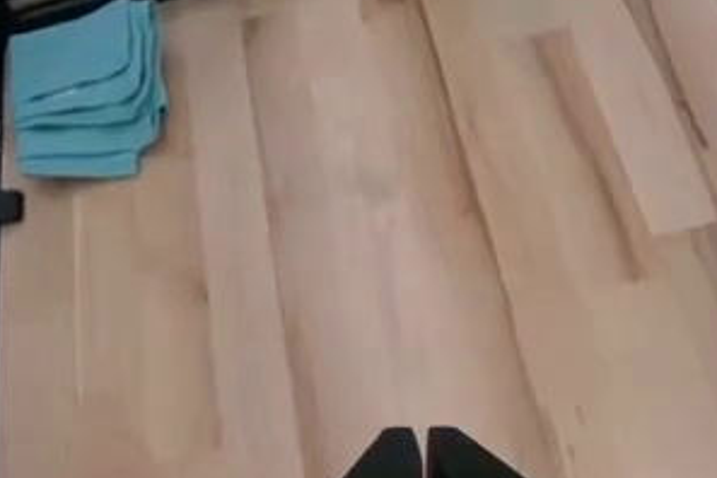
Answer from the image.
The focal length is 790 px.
**Question:** To tow the teal cloth at 90,97 further from the centre of the photo, which side of it should the rope be tied to, left or right?
**Answer:** left

**Question:** Which half of a non-mirrored copy of this photo contains the teal cloth at 90,97, right or left?
**Answer:** left

